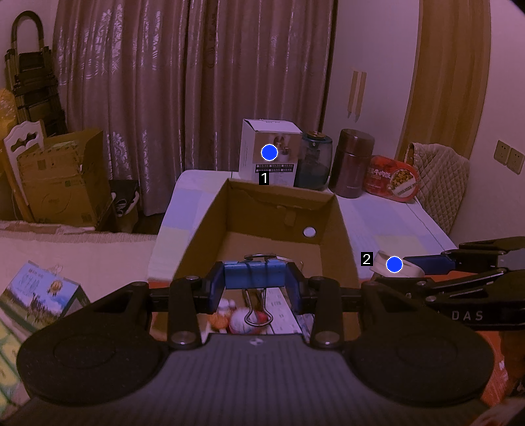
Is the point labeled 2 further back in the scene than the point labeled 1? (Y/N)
N
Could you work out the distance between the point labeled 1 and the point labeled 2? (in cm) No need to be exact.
48
